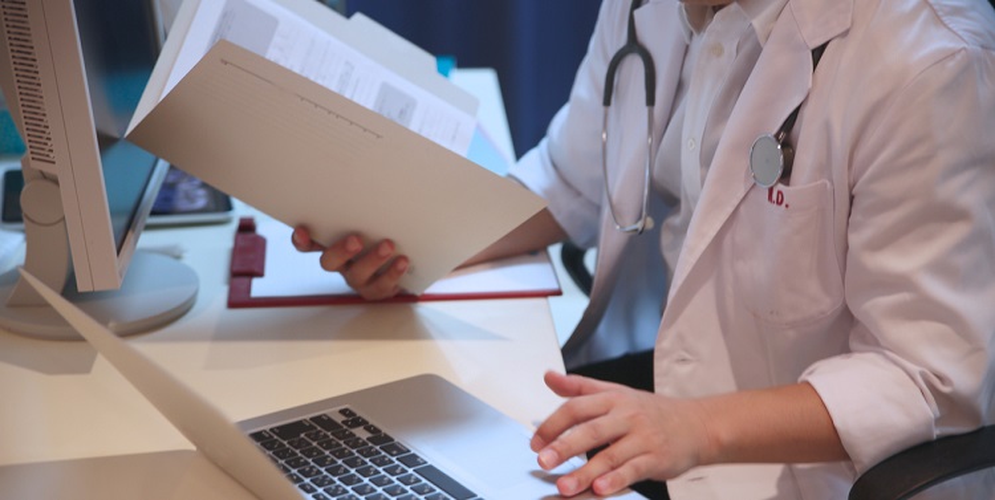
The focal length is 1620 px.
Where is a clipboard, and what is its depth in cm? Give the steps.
Location: (334, 295)
Edges: (231, 271), (557, 284)
Apparent size = sqrt((557 - 231)**2 + (284 - 271)**2) = 326 px
Real size ~ 30.9 cm
Distance from the camera = focal length * real size / apparent size = 1620 * 30.9 / 326 = 153.6 cm
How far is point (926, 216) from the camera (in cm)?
124.5
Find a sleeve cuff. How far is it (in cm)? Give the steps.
Location: (872, 406)
Edges: (819, 362), (917, 443)
Apparent size = sqrt((917 - 819)**2 + (443 - 362)**2) = 127 px
Real size ~ 9.8 cm
Distance from the camera = focal length * real size / apparent size = 1620 * 9.8 / 127 = 125.0 cm
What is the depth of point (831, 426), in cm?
125.9
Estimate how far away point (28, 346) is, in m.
1.377
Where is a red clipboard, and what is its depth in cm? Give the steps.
Location: (255, 268)
Edges: (231, 271), (557, 295)
Apparent size = sqrt((557 - 231)**2 + (295 - 271)**2) = 327 px
Real size ~ 31.2 cm
Distance from the camera = focal length * real size / apparent size = 1620 * 31.2 / 327 = 154.6 cm
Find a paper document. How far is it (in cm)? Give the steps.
Location: (454, 284)
Edges: (265, 268), (557, 281)
Apparent size = sqrt((557 - 265)**2 + (281 - 268)**2) = 292 px
Real size ~ 27.8 cm
Distance from the camera = focal length * real size / apparent size = 1620 * 27.8 / 292 = 154.2 cm
